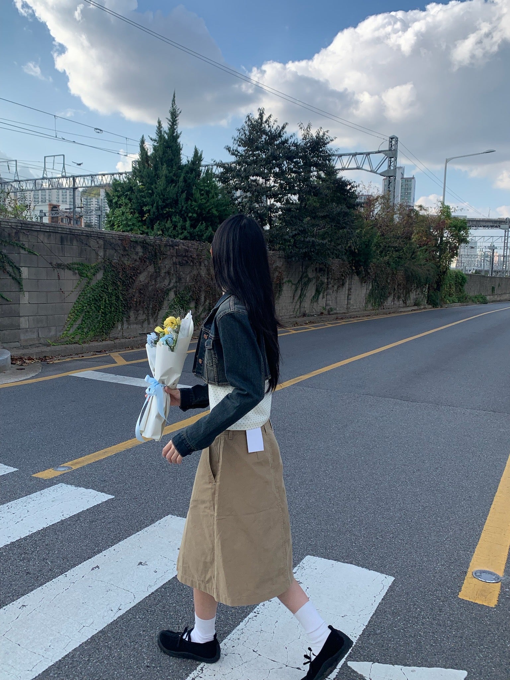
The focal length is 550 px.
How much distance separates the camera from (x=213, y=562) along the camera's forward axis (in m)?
2.16

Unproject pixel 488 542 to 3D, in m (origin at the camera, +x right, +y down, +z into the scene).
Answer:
(1.48, 1.28, 3.45)

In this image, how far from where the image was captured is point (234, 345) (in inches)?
79.2

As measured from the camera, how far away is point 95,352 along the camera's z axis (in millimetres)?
10742

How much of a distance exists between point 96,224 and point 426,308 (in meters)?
30.7

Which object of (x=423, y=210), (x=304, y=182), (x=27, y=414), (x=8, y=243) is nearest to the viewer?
(x=27, y=414)

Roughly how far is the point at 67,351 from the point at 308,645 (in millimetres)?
8802

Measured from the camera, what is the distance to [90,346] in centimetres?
1080

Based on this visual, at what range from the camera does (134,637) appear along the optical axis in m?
2.46

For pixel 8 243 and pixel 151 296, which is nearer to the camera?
pixel 8 243

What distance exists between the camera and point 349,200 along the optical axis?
19.9 meters

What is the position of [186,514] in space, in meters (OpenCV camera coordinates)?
(-0.46, 1.18, 3.70)

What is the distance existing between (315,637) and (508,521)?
84.9 inches

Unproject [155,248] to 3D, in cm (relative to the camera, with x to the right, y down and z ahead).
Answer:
(-235, -216, 1284)

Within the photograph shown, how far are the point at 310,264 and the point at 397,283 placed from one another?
10503 millimetres

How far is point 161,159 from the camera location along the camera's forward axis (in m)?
18.0

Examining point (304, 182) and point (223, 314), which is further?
point (304, 182)

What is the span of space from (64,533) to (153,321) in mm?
9802

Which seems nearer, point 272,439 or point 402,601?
point 272,439

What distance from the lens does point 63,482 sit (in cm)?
415

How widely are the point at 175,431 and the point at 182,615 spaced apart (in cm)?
296

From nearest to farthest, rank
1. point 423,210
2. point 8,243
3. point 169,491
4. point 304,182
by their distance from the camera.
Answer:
point 169,491 → point 8,243 → point 304,182 → point 423,210

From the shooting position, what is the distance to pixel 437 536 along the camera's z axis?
3498mm
